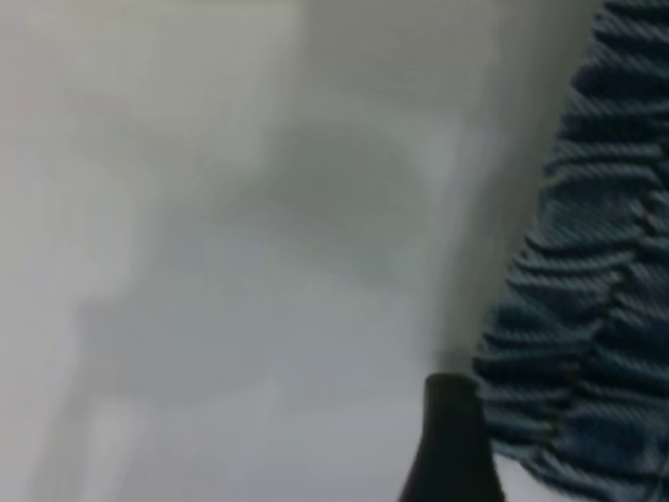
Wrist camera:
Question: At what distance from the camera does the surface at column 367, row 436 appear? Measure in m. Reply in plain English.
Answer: Seen from the camera, the surface at column 367, row 436 lies at a depth of 0.166 m.

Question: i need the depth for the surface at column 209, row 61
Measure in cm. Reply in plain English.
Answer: The surface at column 209, row 61 is at a depth of 13.7 cm.

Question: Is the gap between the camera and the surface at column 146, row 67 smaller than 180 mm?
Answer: yes

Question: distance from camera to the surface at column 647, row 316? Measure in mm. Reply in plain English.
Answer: In camera coordinates, the surface at column 647, row 316 has a depth of 132 mm.

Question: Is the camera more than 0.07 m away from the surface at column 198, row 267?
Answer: yes

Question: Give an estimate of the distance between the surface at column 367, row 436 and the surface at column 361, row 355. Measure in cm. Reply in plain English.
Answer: The segment joining the surface at column 367, row 436 and the surface at column 361, row 355 has a length of 2.0 cm.

